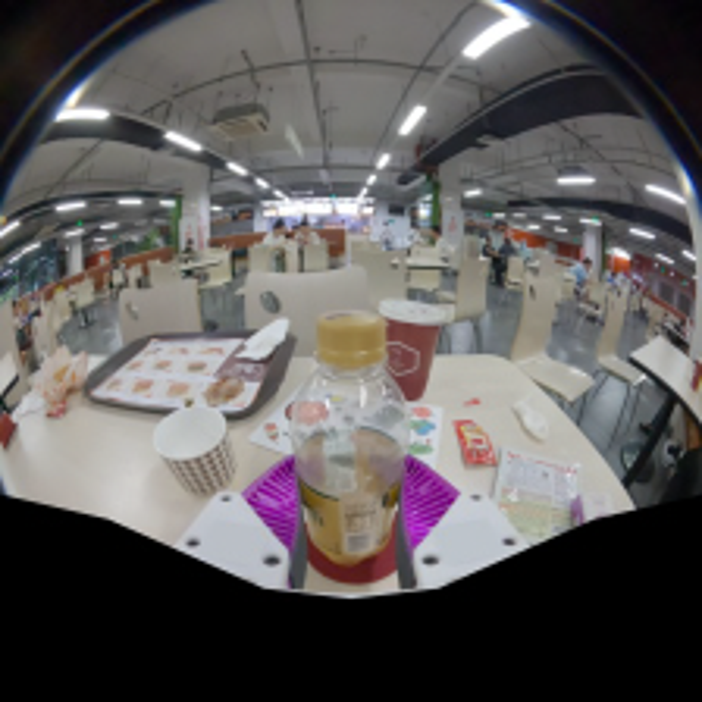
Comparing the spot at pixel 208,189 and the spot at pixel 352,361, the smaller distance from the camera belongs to the spot at pixel 352,361.
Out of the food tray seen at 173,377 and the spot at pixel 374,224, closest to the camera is the food tray seen at 173,377.
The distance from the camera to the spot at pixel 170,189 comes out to 5.00 meters.
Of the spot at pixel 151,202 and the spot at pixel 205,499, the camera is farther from the spot at pixel 151,202.
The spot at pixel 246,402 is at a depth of 0.35 meters.
